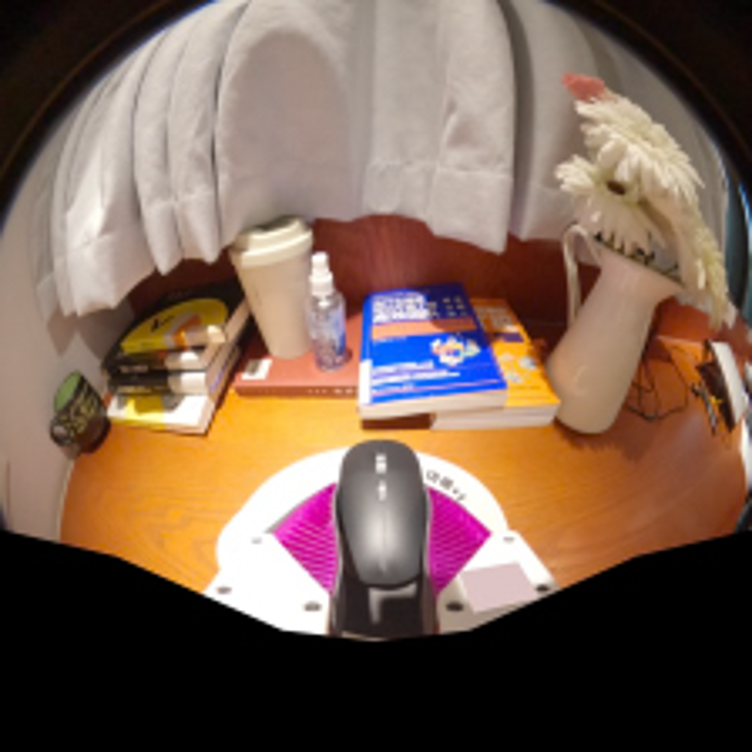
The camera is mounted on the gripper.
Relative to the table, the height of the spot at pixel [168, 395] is 3 cm.
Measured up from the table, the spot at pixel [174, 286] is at 10 cm.
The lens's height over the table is 26 cm.
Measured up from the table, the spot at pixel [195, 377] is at 5 cm.
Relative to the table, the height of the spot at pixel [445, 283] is 6 cm.
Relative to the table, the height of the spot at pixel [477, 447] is 0 cm.
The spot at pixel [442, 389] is 5 cm above the table.
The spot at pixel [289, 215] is 19 cm above the table.
